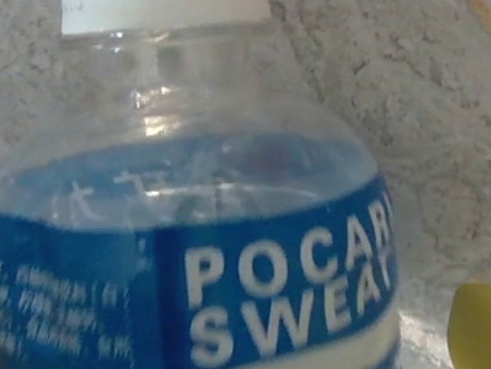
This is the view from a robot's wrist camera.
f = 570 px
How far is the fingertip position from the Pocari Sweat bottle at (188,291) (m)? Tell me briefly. The distance from the fingertips to the Pocari Sweat bottle at (188,291) is 0.034 meters.
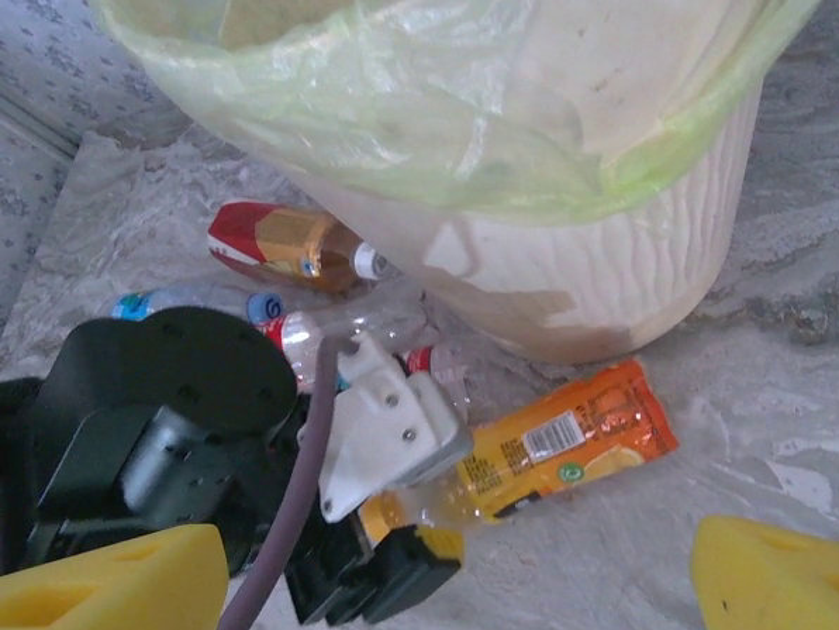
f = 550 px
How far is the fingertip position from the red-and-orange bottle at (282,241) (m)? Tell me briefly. The distance from the fingertips to the red-and-orange bottle at (282,241) is 0.416 meters.
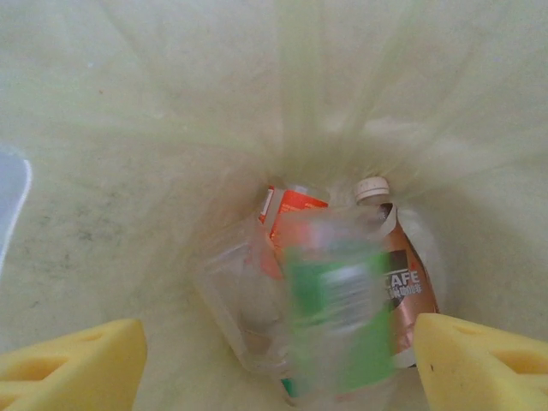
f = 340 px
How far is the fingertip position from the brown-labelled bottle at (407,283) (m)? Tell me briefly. The distance from the fingertips to the brown-labelled bottle at (407,283) is 0.210 meters.
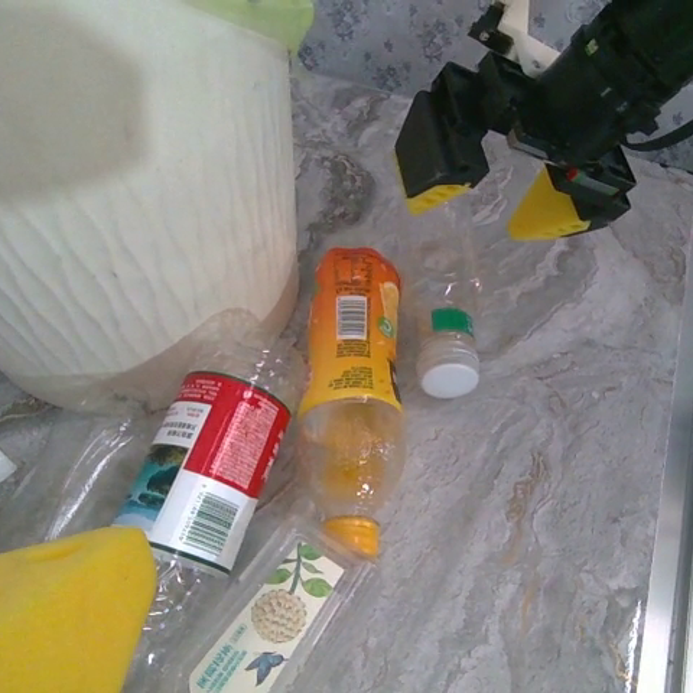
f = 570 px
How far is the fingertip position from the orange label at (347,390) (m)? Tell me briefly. The distance from the fingertips to the orange label at (347,390) is 0.229 meters.
